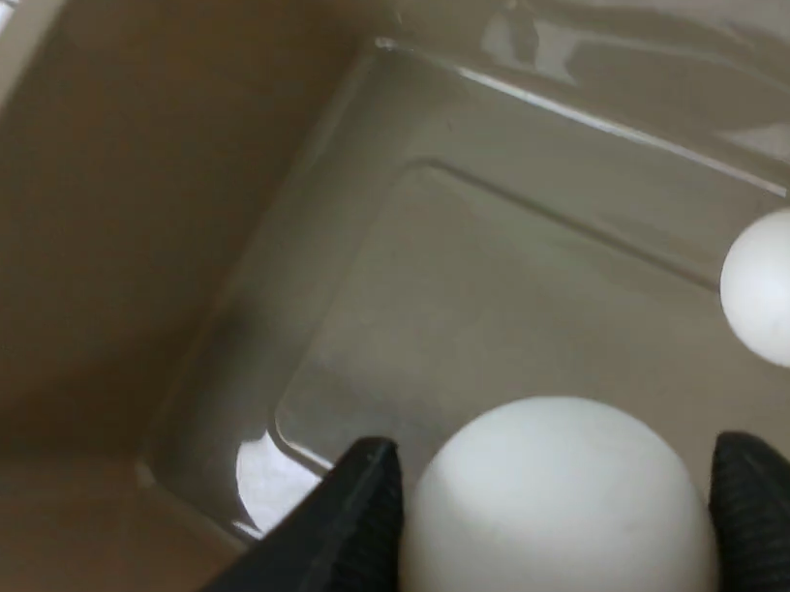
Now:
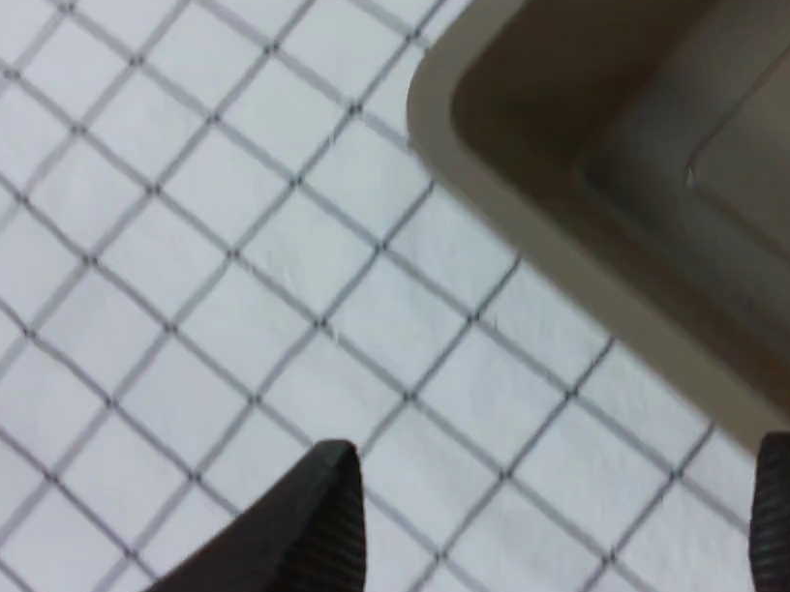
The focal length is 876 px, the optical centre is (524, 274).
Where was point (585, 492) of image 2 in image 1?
out of view
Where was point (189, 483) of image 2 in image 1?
out of view
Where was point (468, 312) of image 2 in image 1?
out of view
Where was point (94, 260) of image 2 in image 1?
out of view
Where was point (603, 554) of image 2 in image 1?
out of view
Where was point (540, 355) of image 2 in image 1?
out of view
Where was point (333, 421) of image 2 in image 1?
out of view
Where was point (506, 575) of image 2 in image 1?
out of view
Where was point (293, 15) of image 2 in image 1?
out of view
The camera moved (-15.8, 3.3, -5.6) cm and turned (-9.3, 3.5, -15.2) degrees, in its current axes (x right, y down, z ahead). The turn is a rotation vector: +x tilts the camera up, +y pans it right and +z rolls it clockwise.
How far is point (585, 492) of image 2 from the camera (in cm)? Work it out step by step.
In image 1: out of view, so can't triangulate
Depth ≈ 31.4 cm
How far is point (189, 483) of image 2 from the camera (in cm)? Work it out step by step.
In image 1: out of view, so can't triangulate
Depth ≈ 34.1 cm
